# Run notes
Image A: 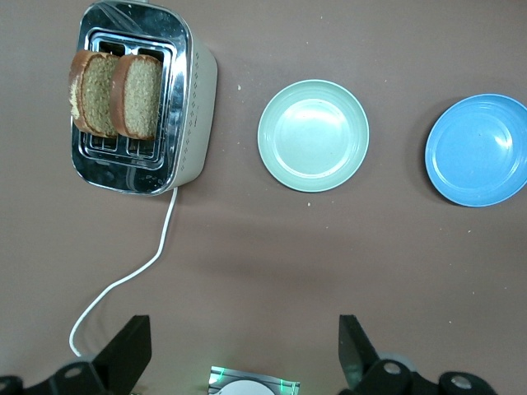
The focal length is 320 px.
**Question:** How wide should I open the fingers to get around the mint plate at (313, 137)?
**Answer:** Best guess: 199 mm.

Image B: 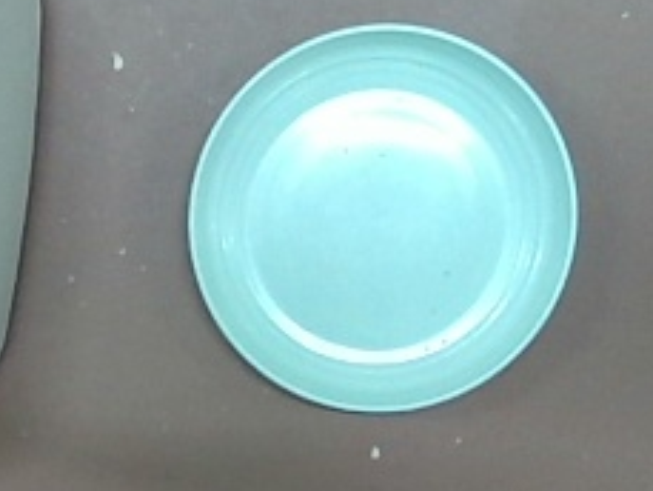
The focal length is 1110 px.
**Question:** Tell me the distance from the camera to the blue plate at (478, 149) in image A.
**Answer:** Looks like 570 mm.

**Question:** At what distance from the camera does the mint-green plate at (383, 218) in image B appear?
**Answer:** That's 584 mm.

